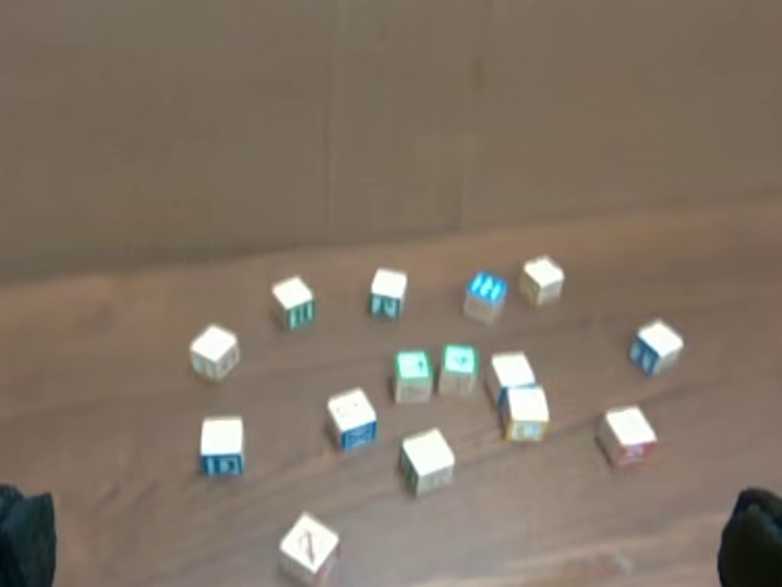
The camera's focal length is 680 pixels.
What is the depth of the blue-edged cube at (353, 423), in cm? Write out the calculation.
Real size ≈ 4.1 cm
Edges: (343, 394), (361, 443)
Apparent size = √((361 − 343)² + (443 − 394)²) = 52 px
Distance = focal length × real size / apparent size = 680 × 4.1 / 52 = 53.6 cm
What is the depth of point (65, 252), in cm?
69.0
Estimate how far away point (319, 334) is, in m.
0.639
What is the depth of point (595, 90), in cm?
68.9
